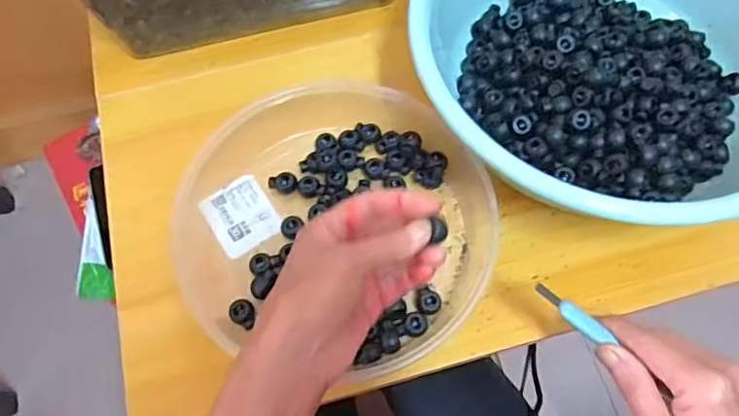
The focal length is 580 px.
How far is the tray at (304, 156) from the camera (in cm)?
43.3
